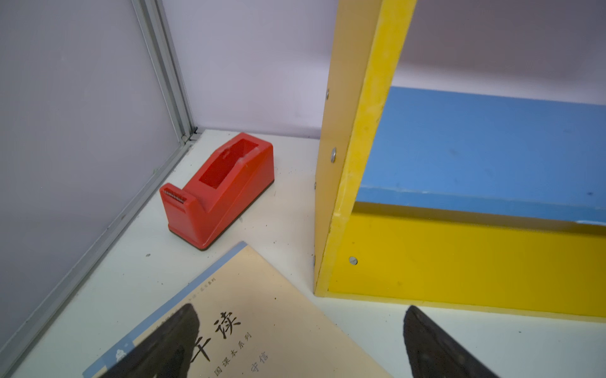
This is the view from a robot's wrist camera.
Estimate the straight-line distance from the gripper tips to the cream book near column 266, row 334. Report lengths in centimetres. Estimated at 13.0 centimetres.
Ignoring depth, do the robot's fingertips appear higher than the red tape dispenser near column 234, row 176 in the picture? No.
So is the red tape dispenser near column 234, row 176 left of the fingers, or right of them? Confirmed: left.
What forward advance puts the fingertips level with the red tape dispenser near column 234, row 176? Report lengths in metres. 0.176 metres more.
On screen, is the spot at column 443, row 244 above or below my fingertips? In the photo, the spot at column 443, row 244 is above the fingertips.
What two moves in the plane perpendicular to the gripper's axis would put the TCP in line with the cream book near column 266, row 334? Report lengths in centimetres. You'd move 3.2 centimetres left and 11.1 centimetres down.
